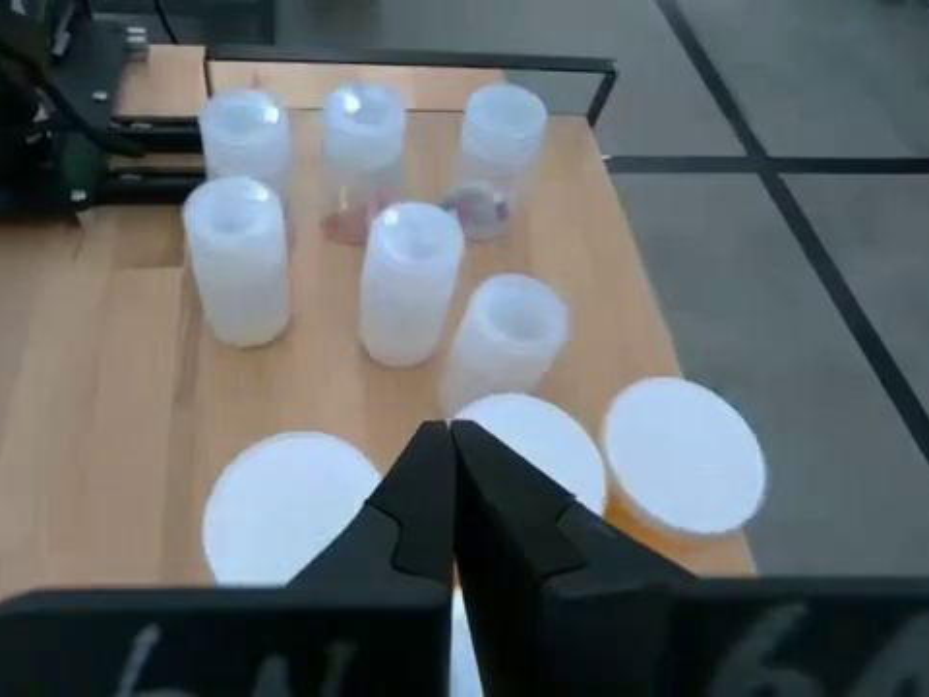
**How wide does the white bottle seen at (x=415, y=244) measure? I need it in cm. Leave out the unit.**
3.2

